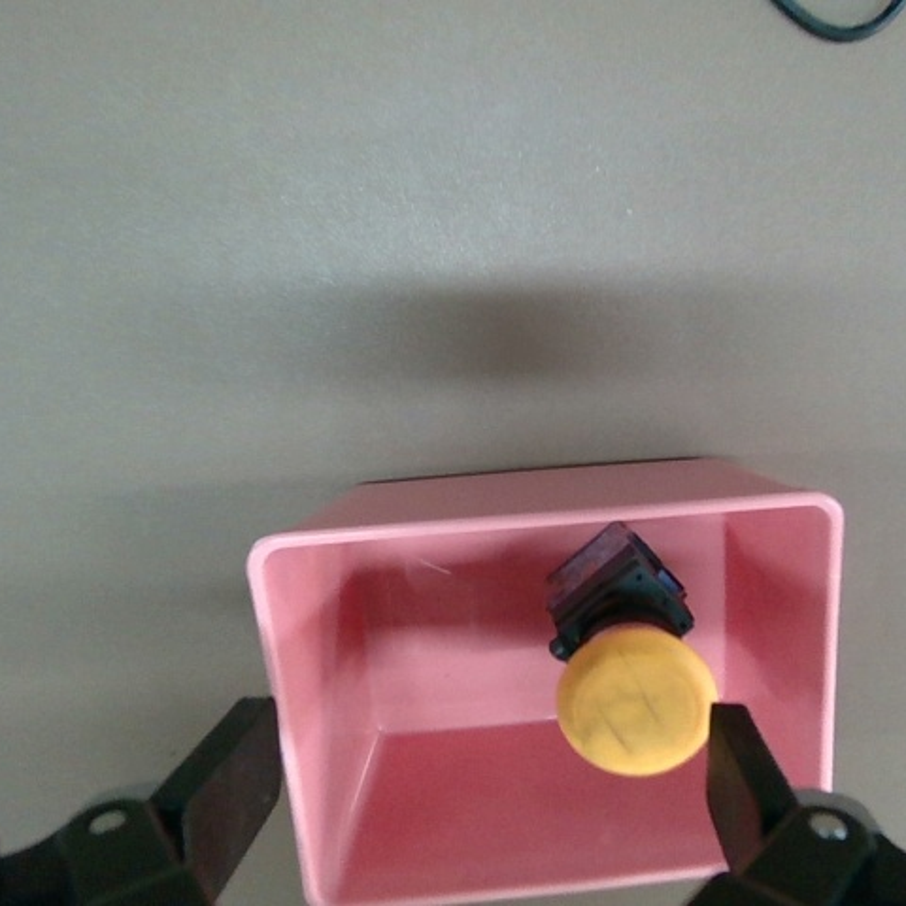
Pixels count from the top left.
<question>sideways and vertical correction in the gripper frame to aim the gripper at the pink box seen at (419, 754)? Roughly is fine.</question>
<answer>left: 3 cm / down: 5 cm</answer>
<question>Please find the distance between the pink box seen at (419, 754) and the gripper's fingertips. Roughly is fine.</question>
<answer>approx. 11 cm</answer>
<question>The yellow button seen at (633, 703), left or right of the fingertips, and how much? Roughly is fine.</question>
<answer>right: 3 cm</answer>
